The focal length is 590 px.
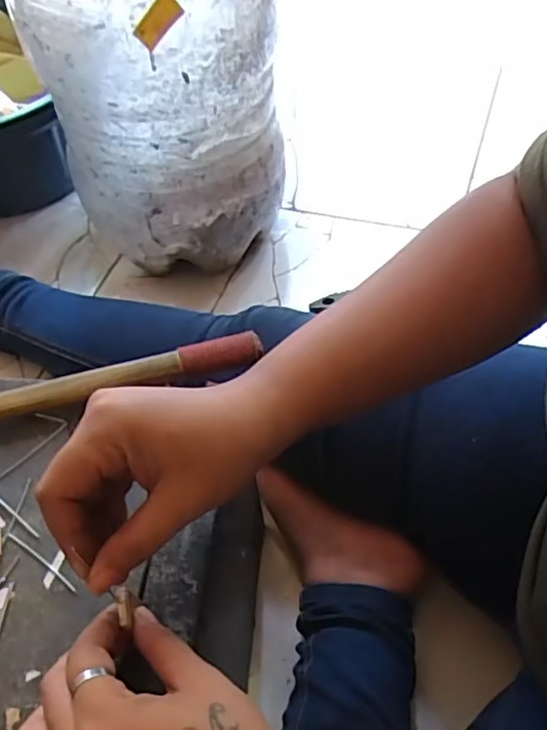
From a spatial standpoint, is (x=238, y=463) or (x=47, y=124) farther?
(x=47, y=124)

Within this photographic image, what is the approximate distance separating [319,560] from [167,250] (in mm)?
399

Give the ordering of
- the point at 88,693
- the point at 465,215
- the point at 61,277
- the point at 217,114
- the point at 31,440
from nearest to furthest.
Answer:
the point at 88,693
the point at 465,215
the point at 31,440
the point at 217,114
the point at 61,277

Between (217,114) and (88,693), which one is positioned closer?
(88,693)

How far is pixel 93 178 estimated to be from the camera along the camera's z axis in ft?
2.197

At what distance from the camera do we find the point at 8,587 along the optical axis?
30.9cm

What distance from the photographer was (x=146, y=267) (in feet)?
2.439

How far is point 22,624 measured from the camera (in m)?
0.297

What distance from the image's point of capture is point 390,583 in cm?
43.3

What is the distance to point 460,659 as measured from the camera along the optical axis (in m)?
0.429

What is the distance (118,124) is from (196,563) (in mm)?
445

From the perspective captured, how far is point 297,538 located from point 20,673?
0.798 ft

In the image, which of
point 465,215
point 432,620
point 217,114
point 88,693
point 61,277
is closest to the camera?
point 88,693

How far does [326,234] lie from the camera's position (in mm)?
797

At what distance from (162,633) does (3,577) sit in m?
0.108

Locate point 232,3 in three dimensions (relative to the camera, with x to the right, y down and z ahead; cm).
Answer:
(-3.3, -29.4, 56.8)

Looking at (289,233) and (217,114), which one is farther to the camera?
(289,233)

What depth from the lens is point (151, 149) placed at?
2.038 feet

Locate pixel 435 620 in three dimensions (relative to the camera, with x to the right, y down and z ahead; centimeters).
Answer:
(13.2, 21.0, 44.6)

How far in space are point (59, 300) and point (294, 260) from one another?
0.285 meters

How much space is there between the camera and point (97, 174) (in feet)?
2.168

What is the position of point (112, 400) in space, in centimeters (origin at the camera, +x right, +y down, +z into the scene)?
(-6.7, 1.8, 25.1)

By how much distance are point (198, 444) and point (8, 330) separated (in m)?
0.469
